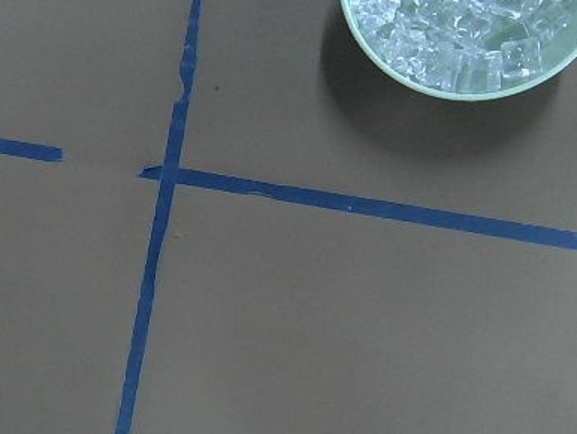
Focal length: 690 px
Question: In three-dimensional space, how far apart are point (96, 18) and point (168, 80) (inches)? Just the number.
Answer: 2.5

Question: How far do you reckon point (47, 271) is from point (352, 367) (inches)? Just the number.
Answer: 7.9

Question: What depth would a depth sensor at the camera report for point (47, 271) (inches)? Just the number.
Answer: 17.0

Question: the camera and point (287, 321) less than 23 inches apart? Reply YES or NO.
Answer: YES

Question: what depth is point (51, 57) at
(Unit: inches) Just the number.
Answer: 17.2

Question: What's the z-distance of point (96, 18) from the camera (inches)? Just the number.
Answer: 17.1

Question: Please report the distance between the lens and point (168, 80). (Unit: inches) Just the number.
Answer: 16.8

